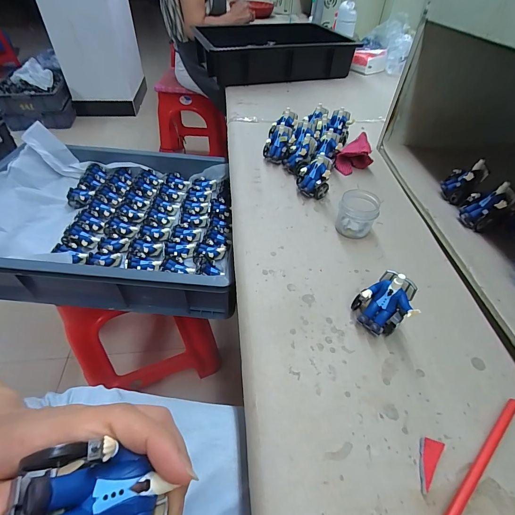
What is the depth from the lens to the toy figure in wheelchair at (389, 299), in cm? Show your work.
Edge pixels: (361, 325), (413, 283)
Actual size parallel to the image plane ≈ 6.8 cm
Size in pixels = sqrt((413 - 361)^2 + (325 - 283)^2) = 67 px
Focal length ≈ 300 px
Depth = focal length * actual size / size in pixels = 300 * 6.8 / 67 = 30.4 cm
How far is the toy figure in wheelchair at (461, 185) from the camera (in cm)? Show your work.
Edge pixels: (484, 159), (444, 200)
Actual size parallel to the image plane ≈ 8.5 cm
Size in pixels = sqrt((484 - 444)^2 + (200 - 159)^2) = 57 px
Depth = focal length * actual size / size in pixels = 300 * 8.5 / 57 = 44.7 cm
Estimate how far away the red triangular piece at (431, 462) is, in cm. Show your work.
Edge pixels: (440, 441), (423, 494)
Actual size parallel to the image plane ≈ 4.4 cm
Size in pixels = sqrt((440 - 423)^2 + (494 - 441)^2) = 56 px
Depth = focal length * actual size / size in pixels = 300 * 4.4 / 56 = 23.6 cm
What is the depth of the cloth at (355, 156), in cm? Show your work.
Edge pixels: (337, 170), (369, 143)
Actual size parallel to the image plane ≈ 7.6 cm
Size in pixels = sqrt((369 - 337)^2 + (170 - 143)^2) = 42 px
Depth = focal length * actual size / size in pixels = 300 * 7.6 / 42 = 54.3 cm
